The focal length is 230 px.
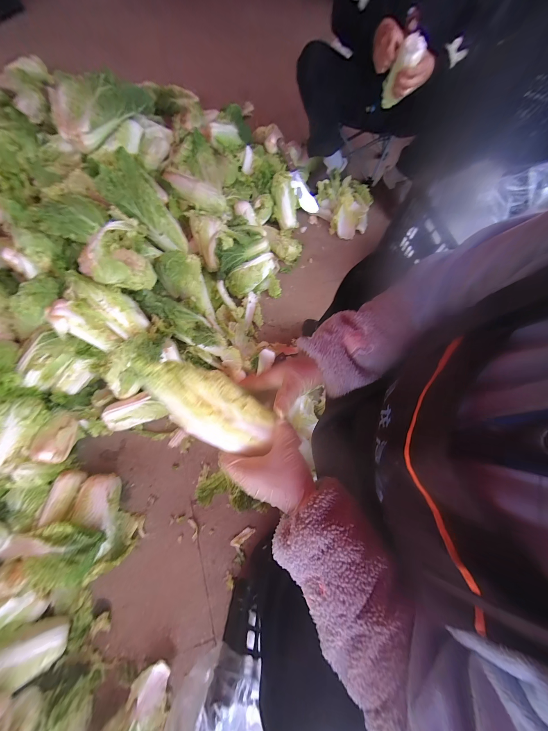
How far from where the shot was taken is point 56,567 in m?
0.50

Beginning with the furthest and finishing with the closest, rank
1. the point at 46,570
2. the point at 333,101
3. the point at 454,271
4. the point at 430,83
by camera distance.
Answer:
the point at 333,101
the point at 430,83
the point at 46,570
the point at 454,271

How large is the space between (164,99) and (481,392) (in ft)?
5.29

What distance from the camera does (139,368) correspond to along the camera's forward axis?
23.97 inches

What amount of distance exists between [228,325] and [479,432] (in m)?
0.73

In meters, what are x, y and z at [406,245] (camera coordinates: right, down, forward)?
(0.465, -0.421, 0.811)

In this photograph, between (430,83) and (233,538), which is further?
(430,83)

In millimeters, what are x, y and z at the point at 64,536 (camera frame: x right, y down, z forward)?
(-473, 385, 523)

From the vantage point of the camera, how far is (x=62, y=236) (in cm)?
59.7

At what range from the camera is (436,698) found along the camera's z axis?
15.5 centimetres

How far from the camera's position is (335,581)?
206 millimetres

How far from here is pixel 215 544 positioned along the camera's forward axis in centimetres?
63.5

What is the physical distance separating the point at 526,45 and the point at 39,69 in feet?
6.54

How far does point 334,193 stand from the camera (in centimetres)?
105.3

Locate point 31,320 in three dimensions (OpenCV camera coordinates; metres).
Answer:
(-0.648, -0.121, 0.619)

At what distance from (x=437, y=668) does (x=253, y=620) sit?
1.644 feet

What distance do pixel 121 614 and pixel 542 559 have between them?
85.3 cm

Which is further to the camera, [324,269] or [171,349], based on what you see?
[324,269]

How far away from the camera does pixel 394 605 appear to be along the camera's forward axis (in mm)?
202

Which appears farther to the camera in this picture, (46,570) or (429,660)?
(46,570)

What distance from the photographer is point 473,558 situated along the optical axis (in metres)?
0.15

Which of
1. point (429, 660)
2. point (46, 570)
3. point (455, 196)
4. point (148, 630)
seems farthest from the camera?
point (455, 196)

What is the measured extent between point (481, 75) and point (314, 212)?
2.221 ft
